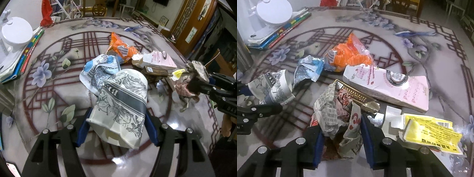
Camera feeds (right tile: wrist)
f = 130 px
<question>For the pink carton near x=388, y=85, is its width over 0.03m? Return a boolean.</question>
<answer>true</answer>
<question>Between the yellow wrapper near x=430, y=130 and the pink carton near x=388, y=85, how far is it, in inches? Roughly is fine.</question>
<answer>It's about 4in.</answer>
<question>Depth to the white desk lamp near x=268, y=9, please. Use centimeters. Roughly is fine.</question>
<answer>36cm or so.</answer>
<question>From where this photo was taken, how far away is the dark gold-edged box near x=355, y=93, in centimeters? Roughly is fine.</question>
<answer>I'd estimate 19cm.</answer>
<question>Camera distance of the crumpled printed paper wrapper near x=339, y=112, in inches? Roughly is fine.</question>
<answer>It's 4in away.</answer>
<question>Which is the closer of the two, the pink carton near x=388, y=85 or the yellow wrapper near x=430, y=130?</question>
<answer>The nearer one is the yellow wrapper.</answer>
